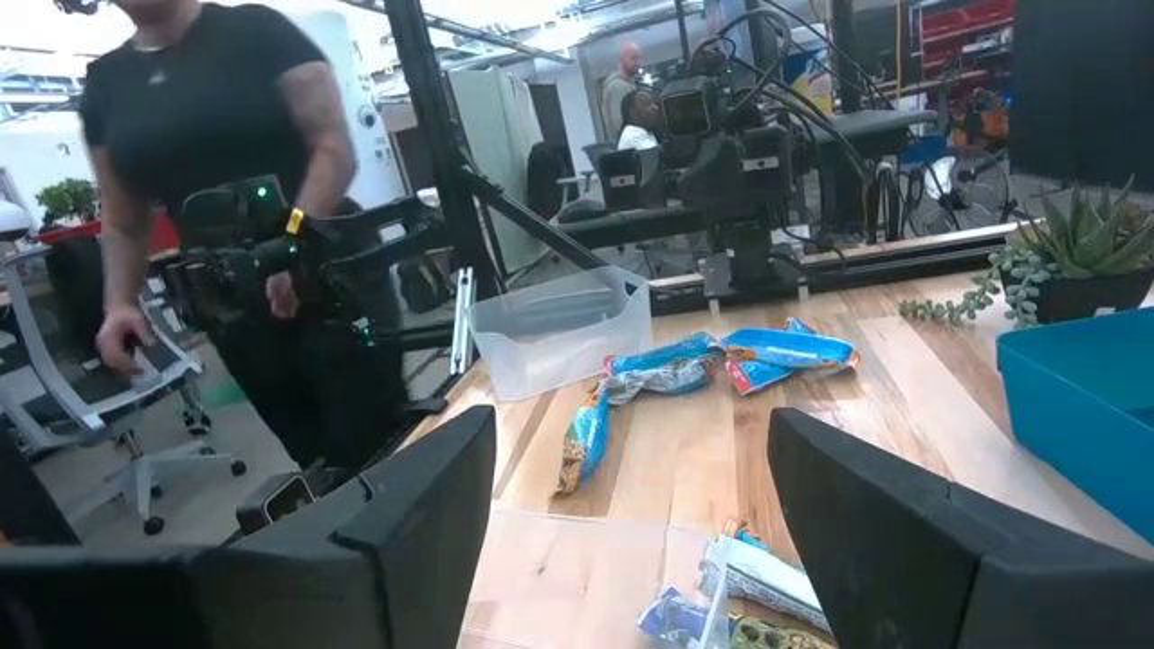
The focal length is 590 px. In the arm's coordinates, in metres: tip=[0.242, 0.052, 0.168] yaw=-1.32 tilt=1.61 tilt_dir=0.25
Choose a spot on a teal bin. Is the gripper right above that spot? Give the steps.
Teal bin: pixel (1079, 350)
Where the gripper would land: below the image
Gap right in the image ≈ 0.290 m
Gap up in the image ≈ 0.252 m
Image right, in the arm's axes = (cos(yaw), sin(yaw)) = (cos(-1.32), sin(-1.32)) = (0.248, -0.969)
Image up, in the arm's axes = (-sin(yaw), cos(yaw)) = (0.969, 0.248)
Move = gap right · image right + gap up · image up = 0.290 · (0.248, -0.969) + 0.252 · (0.969, 0.248) = (0.316, -0.219) m
Goal = tip + move = (0.242, 0.052) + (0.316, -0.219) = (0.558, -0.167) m
Length of the move = √(0.316² + (-0.219)²) = 0.384 m
Lined up (within 0.02 m)? 0.384 ≥ 0.02, so no
